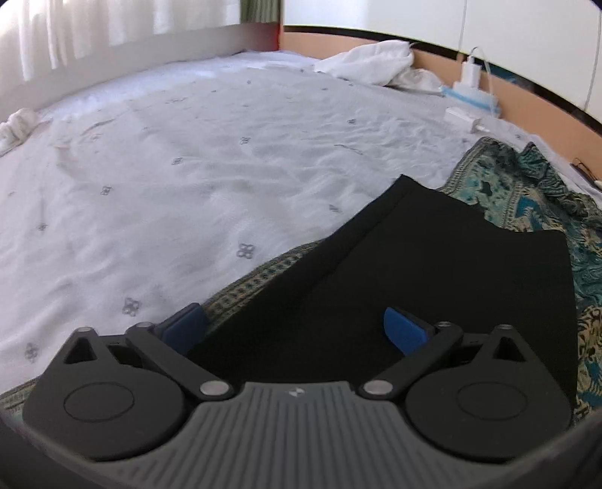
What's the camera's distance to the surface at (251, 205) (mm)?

212 mm

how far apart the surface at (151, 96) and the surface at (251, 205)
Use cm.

49 cm

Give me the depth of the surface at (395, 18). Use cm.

61 cm

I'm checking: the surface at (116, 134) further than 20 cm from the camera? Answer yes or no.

yes

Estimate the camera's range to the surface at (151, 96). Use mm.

490 mm

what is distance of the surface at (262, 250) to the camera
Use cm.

18 cm

